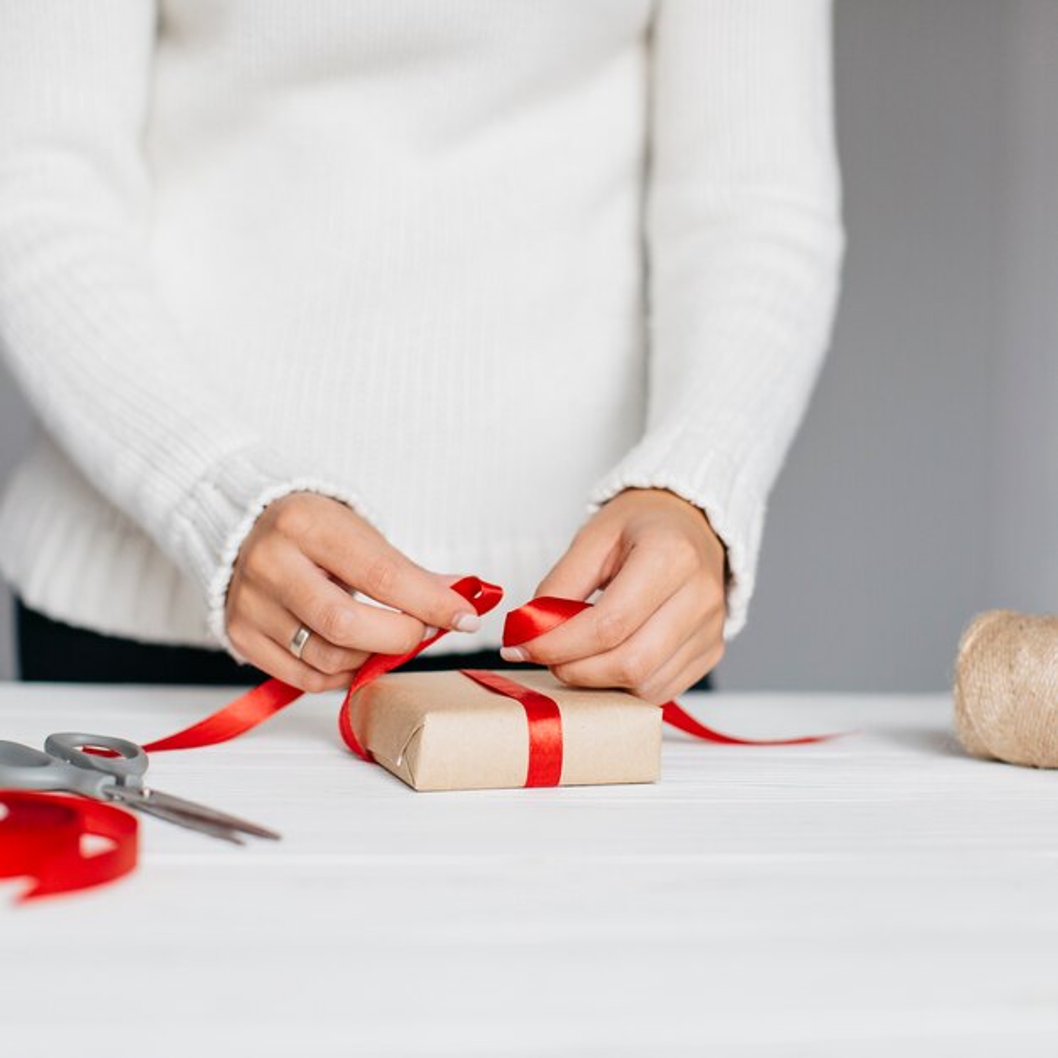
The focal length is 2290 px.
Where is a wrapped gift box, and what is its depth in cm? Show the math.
Position in the image: (499, 730)
Endpoints: (350, 720), (658, 741)
Span in the image = sqrt((658 - 350)^2 + (741 - 720)^2) = 309 px
Actual span ≈ 16.0 cm
Depth = focal length * actual span / span in the image = 2290 * 16.0 / 309 = 118.6 cm
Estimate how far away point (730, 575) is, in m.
1.396
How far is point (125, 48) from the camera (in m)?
1.587
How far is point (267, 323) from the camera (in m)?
1.621
